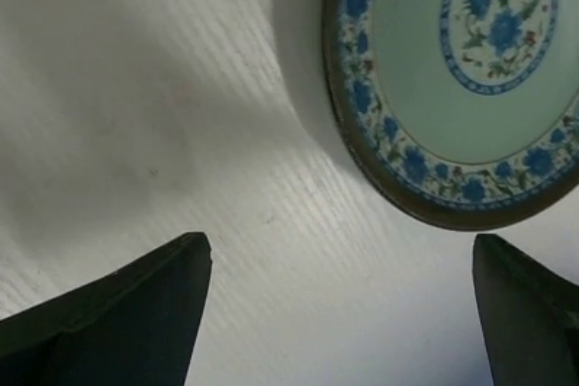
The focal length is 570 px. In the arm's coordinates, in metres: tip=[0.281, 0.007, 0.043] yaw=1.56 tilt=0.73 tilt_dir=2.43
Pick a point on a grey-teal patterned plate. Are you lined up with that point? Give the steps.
Grey-teal patterned plate: at (498, 18)
Spot straight below the gripper: (290, 197)
Offset right in the image: about 0.078 m
Offset up in the image: about 0.053 m
Image right, in the arm's axes = (cos(yaw), sin(yaw)) = (cos(1.56), sin(1.56)) = (0.011, 1.000)
Image up, in the arm's axes = (-sin(yaw), cos(yaw)) = (-1.000, 0.011)
Move = offset right * image right + offset up * image up = 0.078 * (0.011, 1.000) + 0.053 * (-1.000, 0.011) = (-0.052, 0.079) m
Target = tip + move = (0.281, 0.007) + (-0.052, 0.079) = (0.229, 0.086) m
Distance to move = sqrt((-0.052)^2 + 0.079^2) = 0.095 m
Lined up (within 0.02 m)? 0.095 >= 0.02, so no
